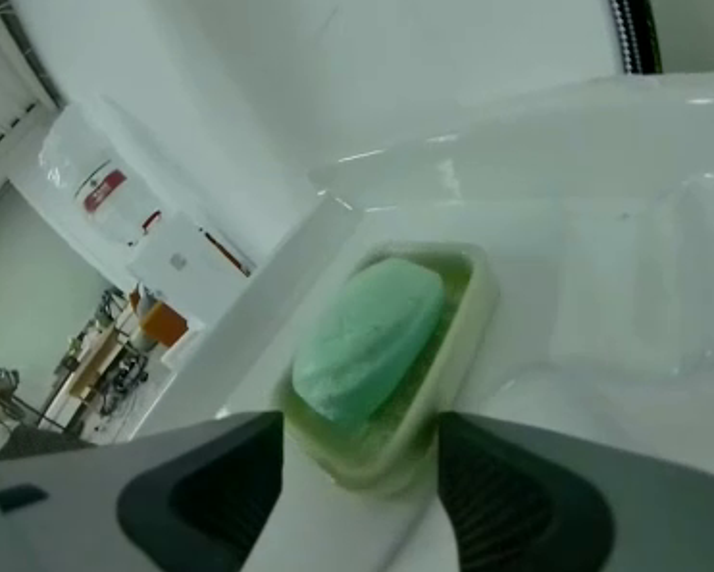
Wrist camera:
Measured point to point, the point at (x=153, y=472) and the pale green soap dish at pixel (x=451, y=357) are 11 cm apart.
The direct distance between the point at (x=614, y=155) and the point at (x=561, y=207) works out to 4 cm.
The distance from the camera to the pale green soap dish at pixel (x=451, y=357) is 12 cm.
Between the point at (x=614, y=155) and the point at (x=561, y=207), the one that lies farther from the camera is the point at (x=561, y=207).
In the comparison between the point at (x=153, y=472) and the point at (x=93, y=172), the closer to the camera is the point at (x=153, y=472).
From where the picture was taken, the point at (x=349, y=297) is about 14 cm away.
